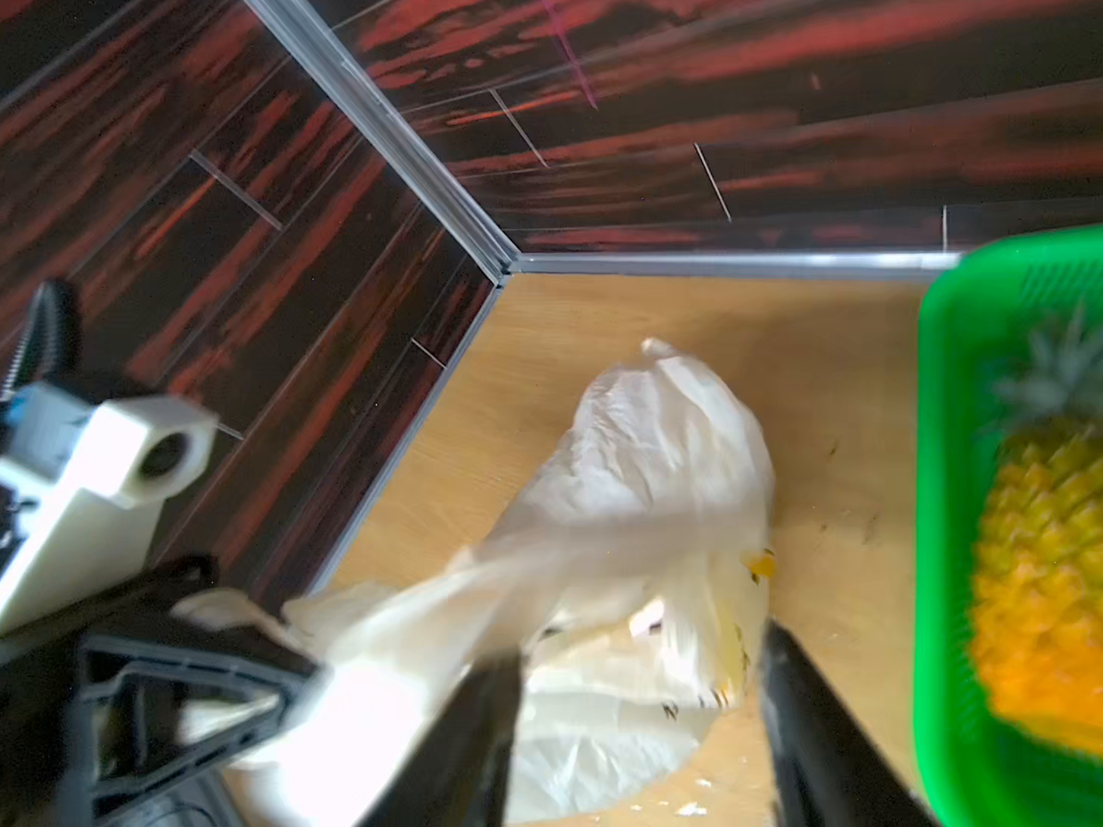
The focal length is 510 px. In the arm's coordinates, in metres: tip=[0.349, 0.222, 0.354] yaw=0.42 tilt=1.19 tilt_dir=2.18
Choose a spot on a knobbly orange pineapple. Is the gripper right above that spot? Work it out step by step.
Knobbly orange pineapple: at (1094, 574)
Going straight down, the gripper lands at: (859, 775)
Gap right in the picture ≈ 0.142 m
Gap up in the picture ≈ 0.068 m
Picture right, in the arm's axes = (cos(yaw), sin(yaw)) = (cos(0.42), sin(0.42)) = (0.913, 0.408)
Picture up, in the arm's axes = (-sin(yaw), cos(yaw)) = (-0.408, 0.913)
Move = gap right × picture right + gap up × picture up = 0.142 × (0.913, 0.408) + 0.068 × (-0.408, 0.913) = (0.102, 0.120) m
Target = tip + move = (0.349, 0.222) + (0.102, 0.120) = (0.451, 0.342) m
Distance to move = √(0.102² + 0.120²) = 0.157 m
Lined up (within 0.02 m)? 0.157 ≥ 0.02, so no
